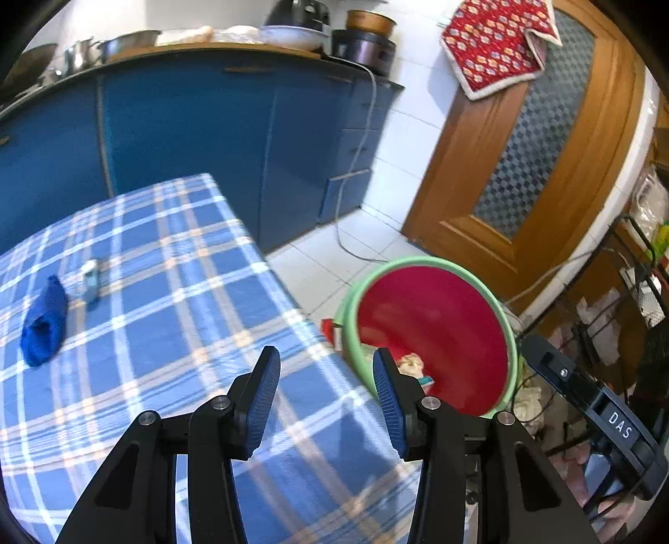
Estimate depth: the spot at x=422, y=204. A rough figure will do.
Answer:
121 centimeters
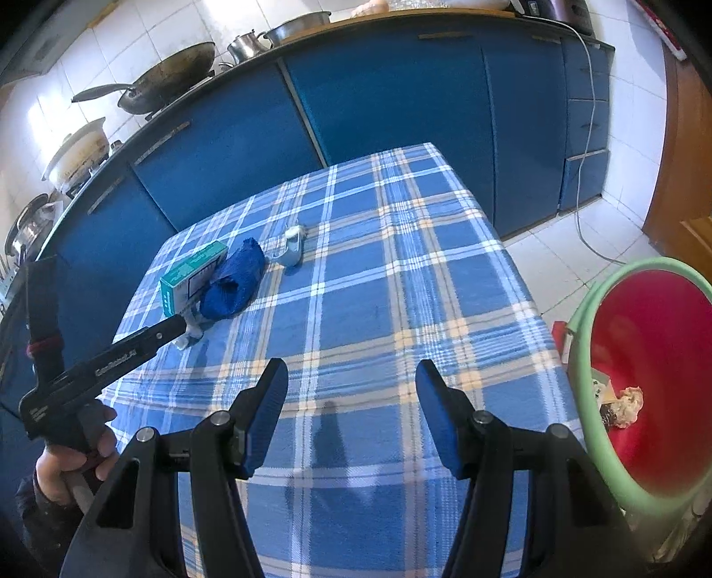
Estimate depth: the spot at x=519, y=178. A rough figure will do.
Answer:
71 centimeters
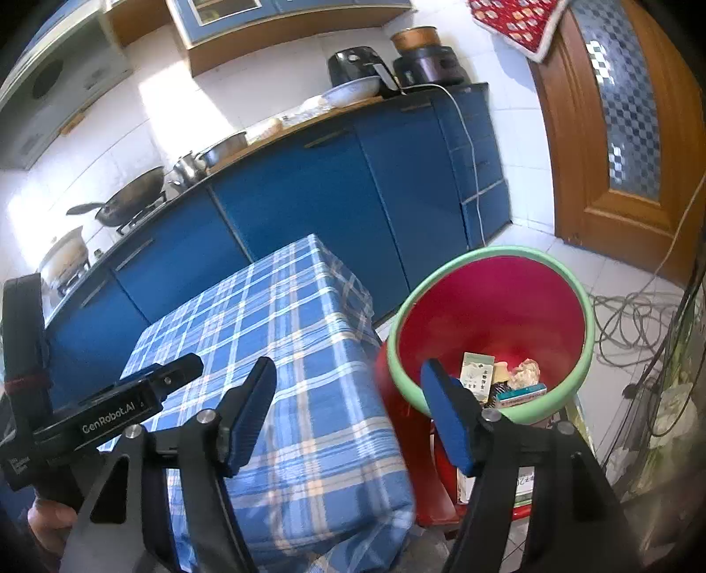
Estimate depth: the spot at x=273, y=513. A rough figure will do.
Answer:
16 centimeters
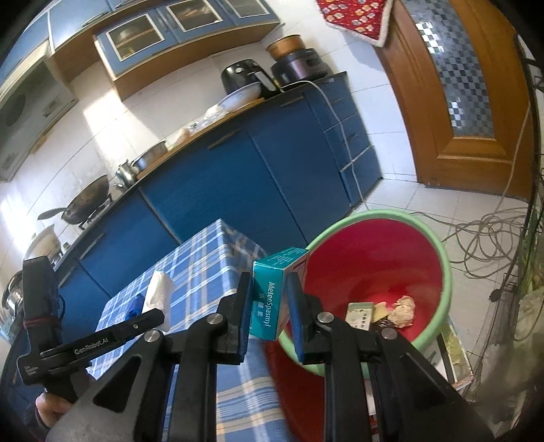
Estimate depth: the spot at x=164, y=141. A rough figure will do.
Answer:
87 centimeters
